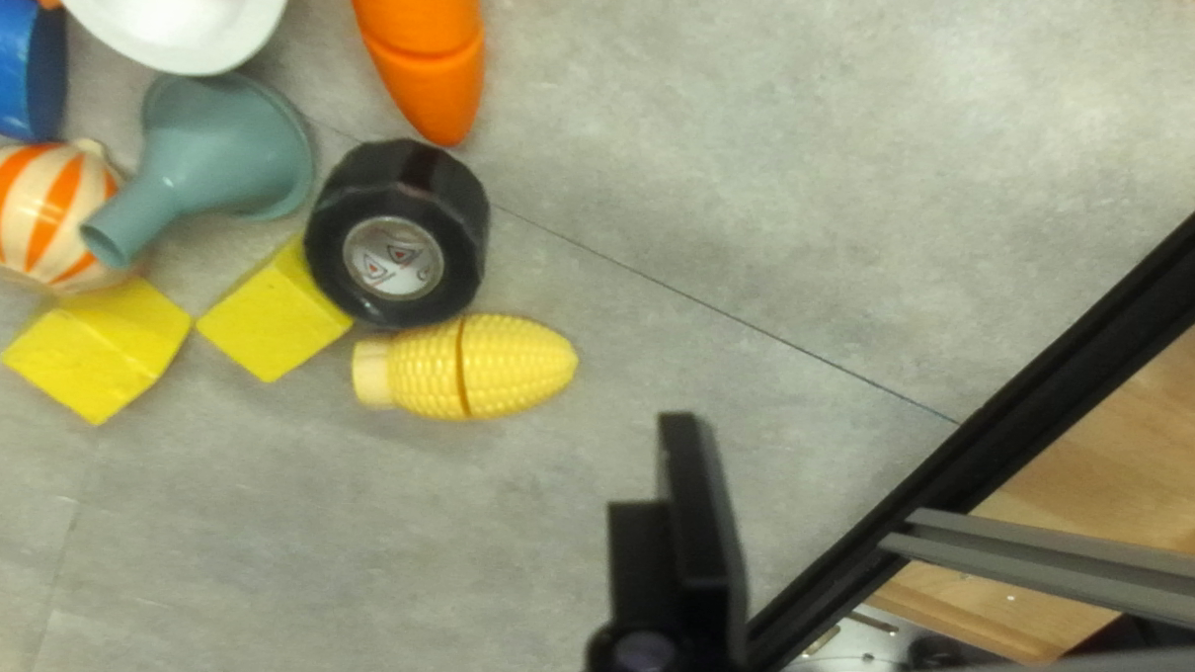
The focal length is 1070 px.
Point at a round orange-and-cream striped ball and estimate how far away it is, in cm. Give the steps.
Position in the image: (32, 188)
Endpoints: (30, 144), (48, 289)
Span in the image = sqrt((48 - 30)^2 + (289 - 144)^2) = 146 px
Actual span: about 4.2 cm
Depth = focal length * actual span / span in the image = 1070 * 4.2 / 146 = 30.8 cm
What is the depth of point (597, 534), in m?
0.468
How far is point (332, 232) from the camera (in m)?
0.329
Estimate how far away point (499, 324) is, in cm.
36.6
